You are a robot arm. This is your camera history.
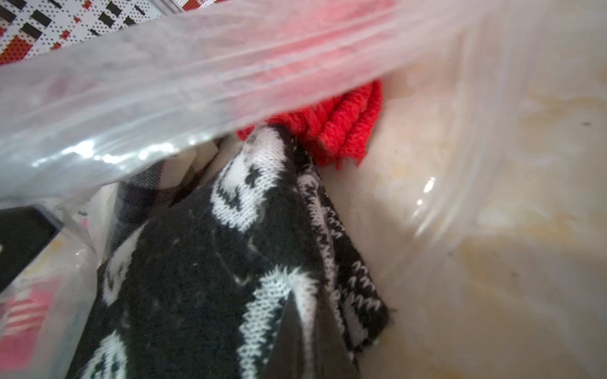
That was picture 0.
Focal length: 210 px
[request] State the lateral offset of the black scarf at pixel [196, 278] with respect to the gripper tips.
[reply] 2.3 inches to the left
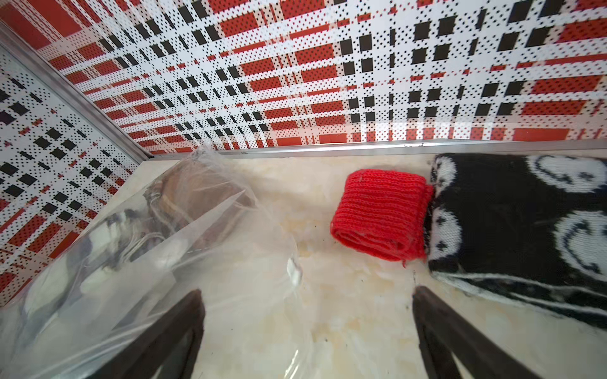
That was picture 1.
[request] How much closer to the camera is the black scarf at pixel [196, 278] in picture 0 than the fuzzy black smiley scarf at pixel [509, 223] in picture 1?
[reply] 4.6 inches
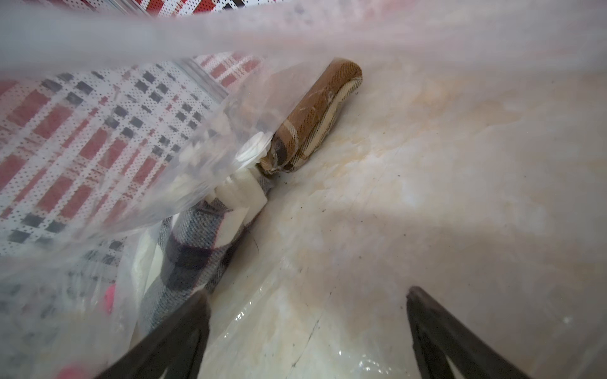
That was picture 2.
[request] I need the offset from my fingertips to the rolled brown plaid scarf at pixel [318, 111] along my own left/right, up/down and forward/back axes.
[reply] 0.5 inches to the right, then 2.0 inches up, then 7.6 inches forward
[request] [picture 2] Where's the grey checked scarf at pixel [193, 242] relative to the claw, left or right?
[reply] Left
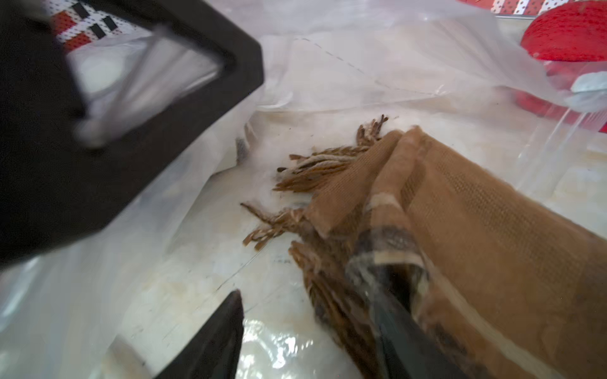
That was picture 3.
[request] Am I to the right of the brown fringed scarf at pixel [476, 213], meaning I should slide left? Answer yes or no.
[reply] No
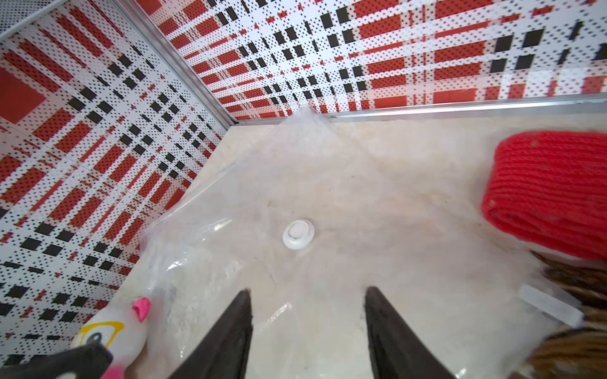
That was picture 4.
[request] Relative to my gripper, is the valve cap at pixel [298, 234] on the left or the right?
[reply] Left
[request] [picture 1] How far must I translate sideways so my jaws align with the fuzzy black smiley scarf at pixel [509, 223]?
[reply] 8.9 inches to the right
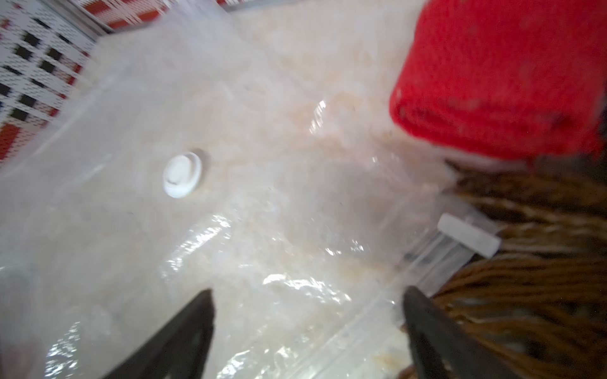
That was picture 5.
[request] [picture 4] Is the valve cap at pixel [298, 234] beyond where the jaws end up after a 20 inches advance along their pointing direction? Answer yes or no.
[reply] No
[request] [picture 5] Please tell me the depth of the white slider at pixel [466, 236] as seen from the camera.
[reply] 5.7 inches
